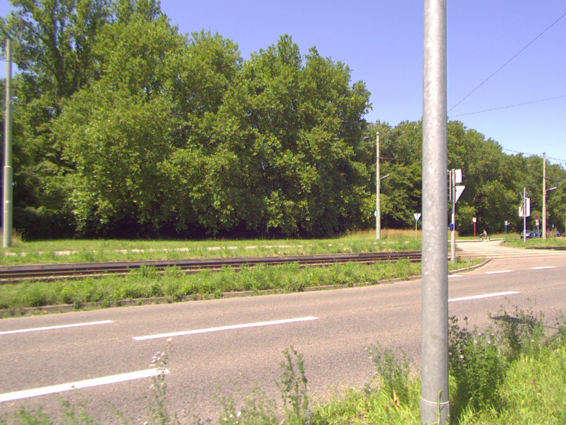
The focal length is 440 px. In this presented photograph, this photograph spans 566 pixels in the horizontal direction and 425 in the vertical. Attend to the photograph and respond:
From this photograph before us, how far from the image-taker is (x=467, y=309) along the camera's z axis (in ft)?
25.7

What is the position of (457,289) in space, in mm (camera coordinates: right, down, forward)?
(4215, 1797, 10457)

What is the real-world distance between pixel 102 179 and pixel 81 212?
429cm

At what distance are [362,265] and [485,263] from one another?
675 cm

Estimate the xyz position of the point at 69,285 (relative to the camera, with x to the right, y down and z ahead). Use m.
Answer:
(-4.50, 1.47, 9.29)

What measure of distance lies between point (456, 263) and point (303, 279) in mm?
7323

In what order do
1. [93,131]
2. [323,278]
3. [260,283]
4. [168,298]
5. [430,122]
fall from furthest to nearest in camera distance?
[93,131], [323,278], [260,283], [168,298], [430,122]

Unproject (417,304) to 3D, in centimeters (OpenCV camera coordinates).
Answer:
(263, 172, 843)

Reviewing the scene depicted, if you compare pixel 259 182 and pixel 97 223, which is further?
pixel 259 182

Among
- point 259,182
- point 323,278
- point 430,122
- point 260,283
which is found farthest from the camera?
point 259,182

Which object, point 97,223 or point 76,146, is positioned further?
point 97,223

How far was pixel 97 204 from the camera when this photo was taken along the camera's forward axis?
37169 mm

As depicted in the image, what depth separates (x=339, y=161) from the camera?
56.3m

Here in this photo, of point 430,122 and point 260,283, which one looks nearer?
point 430,122

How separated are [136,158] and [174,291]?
27.4m

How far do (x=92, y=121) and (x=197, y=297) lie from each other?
30.2m

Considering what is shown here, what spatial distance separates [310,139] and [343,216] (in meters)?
11.4

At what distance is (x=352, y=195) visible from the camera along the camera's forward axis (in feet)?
168

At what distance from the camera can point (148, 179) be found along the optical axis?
36279 mm

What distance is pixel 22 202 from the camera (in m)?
42.4

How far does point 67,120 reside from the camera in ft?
139

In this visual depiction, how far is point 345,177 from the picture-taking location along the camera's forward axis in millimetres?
59156

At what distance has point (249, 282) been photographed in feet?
36.5
